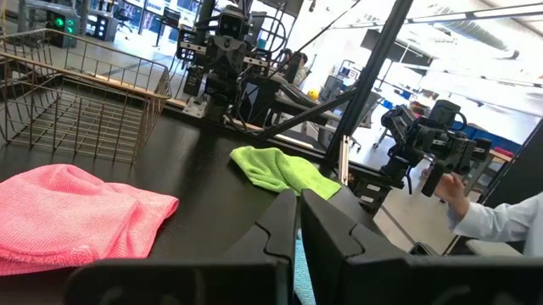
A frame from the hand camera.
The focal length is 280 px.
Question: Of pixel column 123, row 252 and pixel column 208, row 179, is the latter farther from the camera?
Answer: yes

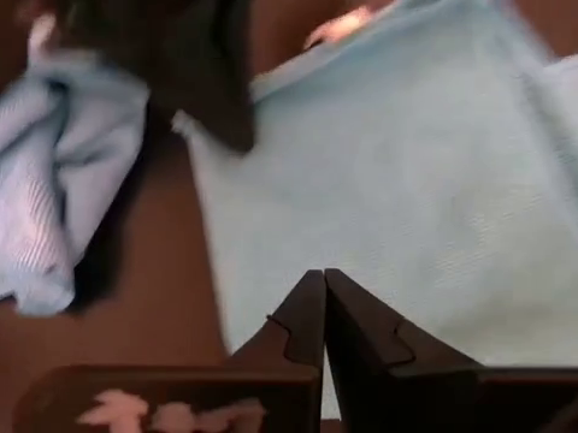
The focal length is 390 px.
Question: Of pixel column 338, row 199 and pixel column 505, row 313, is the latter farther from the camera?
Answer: no

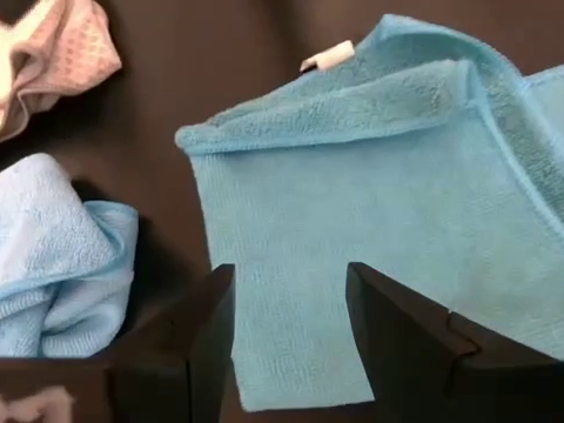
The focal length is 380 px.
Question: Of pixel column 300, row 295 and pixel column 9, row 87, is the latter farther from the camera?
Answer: yes

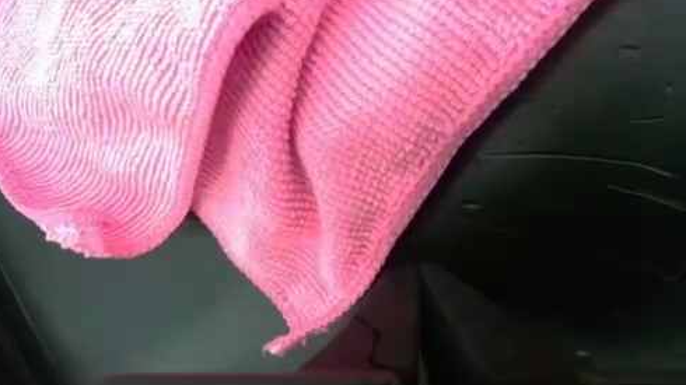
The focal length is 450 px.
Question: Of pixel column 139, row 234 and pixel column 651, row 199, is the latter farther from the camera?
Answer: no

